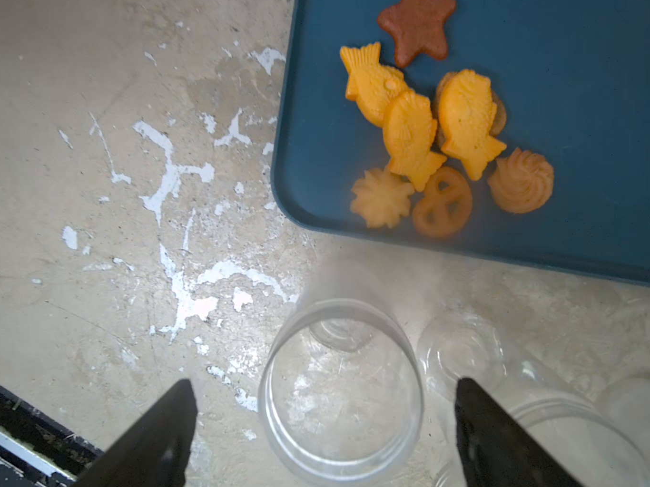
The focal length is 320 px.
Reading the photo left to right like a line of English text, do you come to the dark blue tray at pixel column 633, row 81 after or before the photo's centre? After
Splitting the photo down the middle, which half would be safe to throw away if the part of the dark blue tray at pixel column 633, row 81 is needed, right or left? Left
